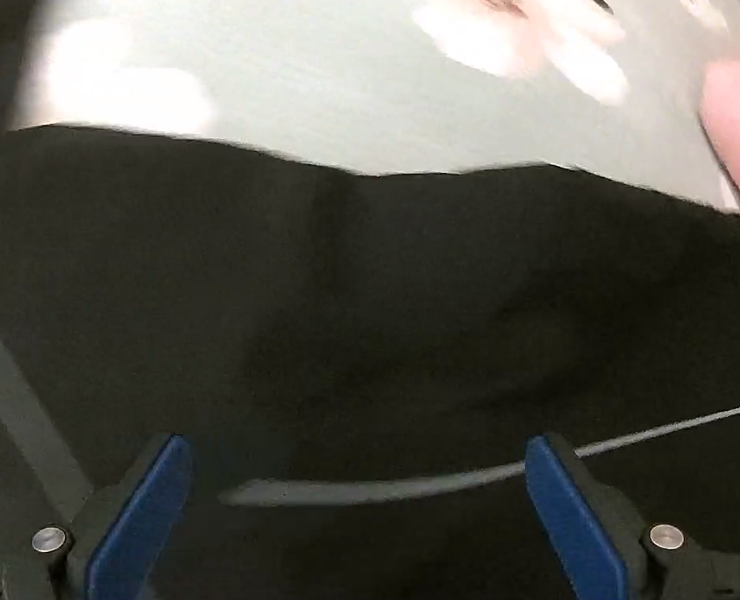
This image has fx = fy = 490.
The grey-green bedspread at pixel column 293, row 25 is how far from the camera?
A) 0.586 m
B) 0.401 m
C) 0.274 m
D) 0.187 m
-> C)
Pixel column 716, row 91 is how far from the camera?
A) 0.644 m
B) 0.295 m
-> B)
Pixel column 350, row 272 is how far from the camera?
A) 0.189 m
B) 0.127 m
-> A)
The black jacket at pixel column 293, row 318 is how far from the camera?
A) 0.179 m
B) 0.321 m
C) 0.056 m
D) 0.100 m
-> A)
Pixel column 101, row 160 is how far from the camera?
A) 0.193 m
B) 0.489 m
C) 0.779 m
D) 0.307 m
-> A)
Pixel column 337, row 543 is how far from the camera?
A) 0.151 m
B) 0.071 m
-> A)
